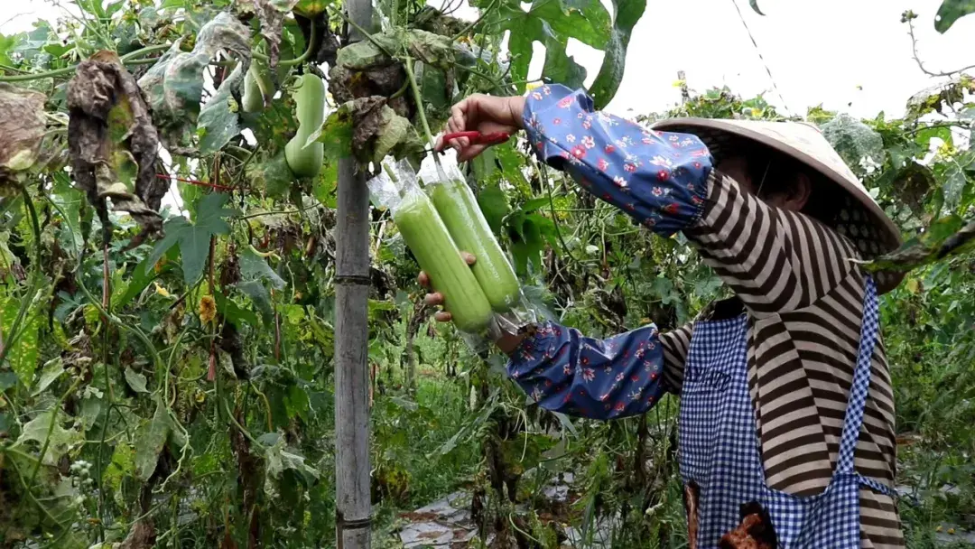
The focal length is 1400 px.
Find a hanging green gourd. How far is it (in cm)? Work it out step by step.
Position in the image: (306, 128)
Edge pixels: (303, 177), (311, 74)
Span in the image = sqrt((311 - 303)**2 + (177 - 74)**2) = 103 px
Actual span ~ 16.6 cm
Depth = focal length * actual span / span in the image = 1400 * 16.6 / 103 = 225.6 cm
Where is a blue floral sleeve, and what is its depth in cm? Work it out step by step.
Position in the image: (621, 159)
Edge pixels: (525, 107), (703, 204)
Span in the image = sqrt((703 - 525)**2 + (204 - 107)**2) = 203 px
Actual span ~ 31.4 cm
Depth = focal length * actual span / span in the image = 1400 * 31.4 / 203 = 216.6 cm
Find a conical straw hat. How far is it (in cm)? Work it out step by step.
Position in the image: (817, 157)
Edge pixels: (673, 118), (901, 241)
Span in the image = sqrt((901 - 673)**2 + (241 - 118)**2) = 259 px
Actual span ~ 44.8 cm
Depth = focal length * actual span / span in the image = 1400 * 44.8 / 259 = 242.2 cm
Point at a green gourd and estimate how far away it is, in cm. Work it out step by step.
Position in the image: (441, 261)
Edge pixels: (403, 196), (482, 330)
Span in the image = sqrt((482 - 403)**2 + (330 - 196)**2) = 156 px
Actual span ~ 24.4 cm
Depth = focal length * actual span / span in the image = 1400 * 24.4 / 156 = 219.0 cm
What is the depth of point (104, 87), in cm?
178.4
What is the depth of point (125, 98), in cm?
180.4
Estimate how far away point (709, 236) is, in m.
2.172
